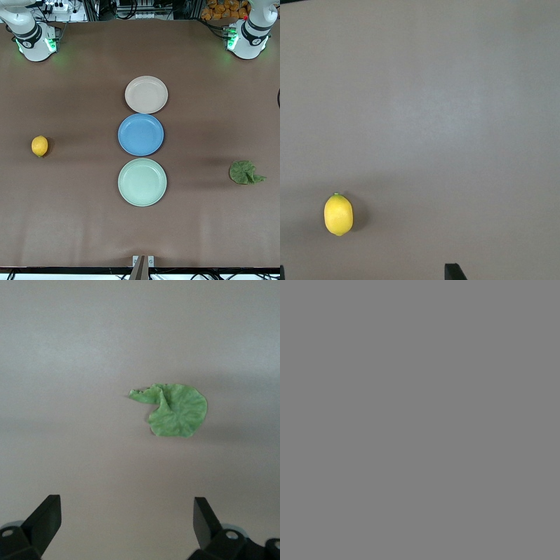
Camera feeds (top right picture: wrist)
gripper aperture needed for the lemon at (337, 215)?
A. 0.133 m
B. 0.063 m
B

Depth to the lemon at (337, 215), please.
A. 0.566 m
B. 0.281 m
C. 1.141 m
A

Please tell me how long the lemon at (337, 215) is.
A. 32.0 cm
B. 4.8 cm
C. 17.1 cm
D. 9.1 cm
D

